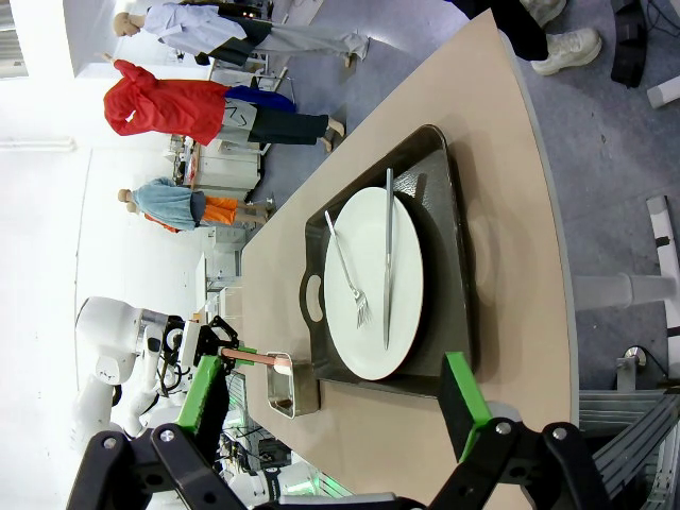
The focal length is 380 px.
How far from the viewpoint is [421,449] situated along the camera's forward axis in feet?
1.392

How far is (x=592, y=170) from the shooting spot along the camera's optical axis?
99.5 centimetres

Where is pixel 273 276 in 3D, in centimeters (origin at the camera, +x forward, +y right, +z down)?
(99.4, -17.6, 3.8)

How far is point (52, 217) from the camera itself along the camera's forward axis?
3963 mm

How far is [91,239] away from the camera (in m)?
4.207

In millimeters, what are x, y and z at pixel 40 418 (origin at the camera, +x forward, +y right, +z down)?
(3370, -3657, 1898)

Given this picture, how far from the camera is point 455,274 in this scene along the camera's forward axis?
0.392 metres

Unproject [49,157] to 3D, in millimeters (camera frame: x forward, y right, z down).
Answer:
(4013, -3959, -1420)

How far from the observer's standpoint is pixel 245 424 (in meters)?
2.057

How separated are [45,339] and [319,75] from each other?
169.54 inches

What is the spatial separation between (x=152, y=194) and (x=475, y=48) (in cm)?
346.2

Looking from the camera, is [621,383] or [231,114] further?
[231,114]

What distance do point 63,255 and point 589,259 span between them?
5211 millimetres

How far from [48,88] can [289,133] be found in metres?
3.519

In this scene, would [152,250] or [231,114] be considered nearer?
[231,114]

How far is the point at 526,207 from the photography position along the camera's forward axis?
315 millimetres

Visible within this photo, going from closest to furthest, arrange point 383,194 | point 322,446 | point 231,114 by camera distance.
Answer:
1. point 383,194
2. point 322,446
3. point 231,114

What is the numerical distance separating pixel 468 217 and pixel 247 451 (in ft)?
6.972

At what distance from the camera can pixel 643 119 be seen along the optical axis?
81.5 centimetres

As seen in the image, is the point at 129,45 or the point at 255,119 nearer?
the point at 255,119

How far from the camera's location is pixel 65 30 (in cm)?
259.5

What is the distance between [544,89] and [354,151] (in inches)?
38.27

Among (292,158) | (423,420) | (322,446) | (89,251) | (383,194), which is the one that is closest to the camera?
(423,420)
